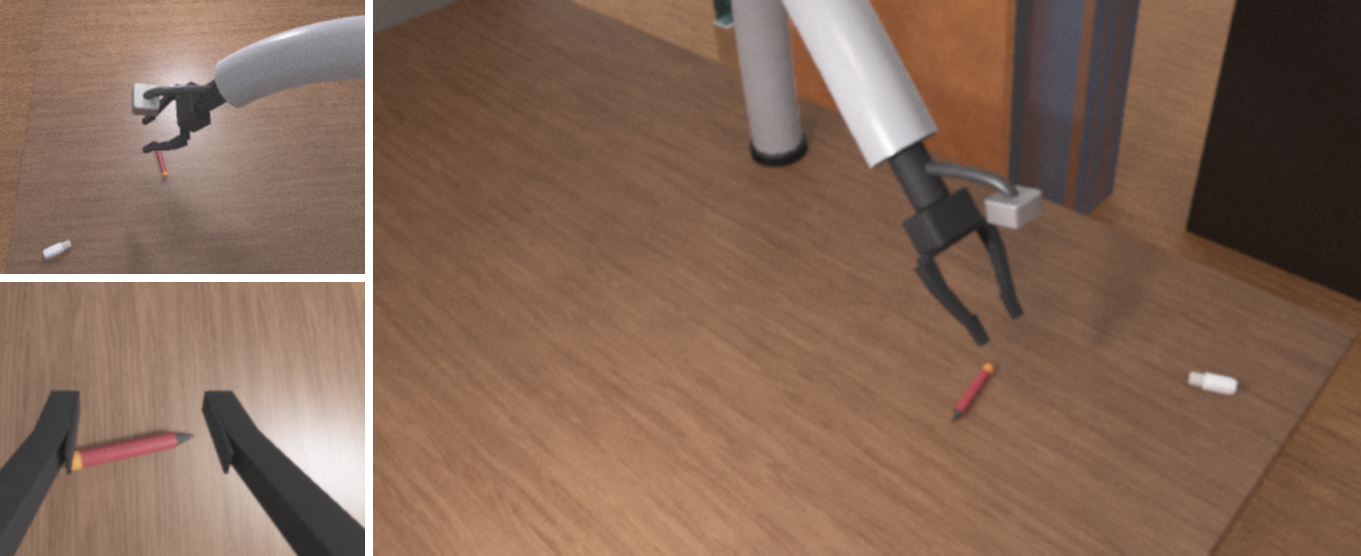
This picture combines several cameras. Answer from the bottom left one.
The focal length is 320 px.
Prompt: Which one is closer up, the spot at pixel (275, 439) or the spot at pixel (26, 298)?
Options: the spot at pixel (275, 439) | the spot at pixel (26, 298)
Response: the spot at pixel (26, 298)

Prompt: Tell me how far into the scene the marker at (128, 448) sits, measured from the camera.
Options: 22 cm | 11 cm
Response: 22 cm

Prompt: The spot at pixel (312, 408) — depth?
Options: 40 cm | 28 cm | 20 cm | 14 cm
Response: 28 cm

